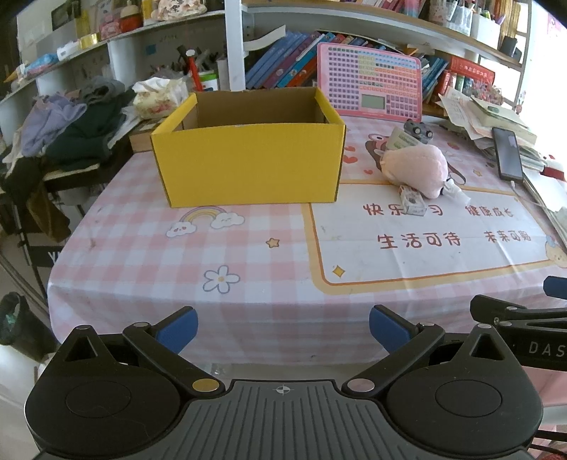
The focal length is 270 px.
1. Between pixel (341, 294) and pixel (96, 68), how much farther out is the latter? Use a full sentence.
Along the optical axis, pixel (96, 68) is offset behind pixel (341, 294) by 44.9 cm.
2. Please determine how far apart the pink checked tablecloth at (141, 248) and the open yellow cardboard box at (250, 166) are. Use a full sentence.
The pink checked tablecloth at (141, 248) and the open yellow cardboard box at (250, 166) are 17.6 cm apart.
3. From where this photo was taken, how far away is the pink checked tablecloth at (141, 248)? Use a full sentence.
The distance from the camera to the pink checked tablecloth at (141, 248) is 30.7 cm.
